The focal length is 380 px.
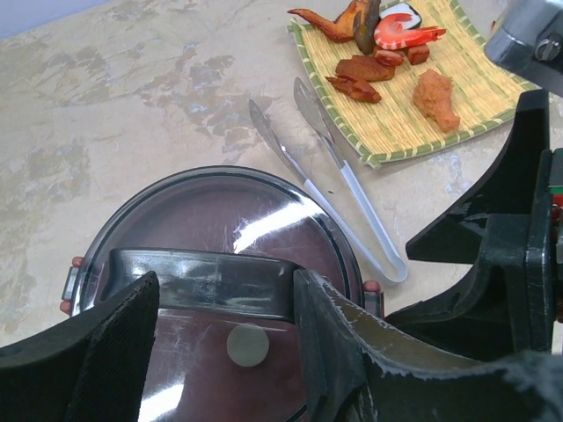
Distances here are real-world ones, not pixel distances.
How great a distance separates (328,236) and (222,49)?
38.3 cm

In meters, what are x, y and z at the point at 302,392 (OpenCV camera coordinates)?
(0.009, 0.082, 0.171)

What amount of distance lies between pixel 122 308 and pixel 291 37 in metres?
0.47

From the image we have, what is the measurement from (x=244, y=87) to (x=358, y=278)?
341 millimetres

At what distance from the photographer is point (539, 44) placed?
4.40 inches

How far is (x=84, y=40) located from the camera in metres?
0.49

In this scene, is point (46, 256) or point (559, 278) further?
point (46, 256)

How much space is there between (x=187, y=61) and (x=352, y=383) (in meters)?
0.48

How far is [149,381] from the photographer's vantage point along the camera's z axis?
0.17 meters

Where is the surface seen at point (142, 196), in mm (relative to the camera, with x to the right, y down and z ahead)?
(-74, -8, 197)

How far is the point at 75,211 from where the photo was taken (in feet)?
1.30

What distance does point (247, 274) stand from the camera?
0.485 feet

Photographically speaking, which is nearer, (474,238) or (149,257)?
(149,257)

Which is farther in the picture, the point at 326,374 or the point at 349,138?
the point at 349,138

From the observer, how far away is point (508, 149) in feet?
0.62

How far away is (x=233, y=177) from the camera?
20.1 centimetres

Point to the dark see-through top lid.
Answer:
(226, 212)

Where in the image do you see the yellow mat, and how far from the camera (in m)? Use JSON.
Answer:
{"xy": [402, 123], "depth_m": 0.425}

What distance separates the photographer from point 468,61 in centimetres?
45.7
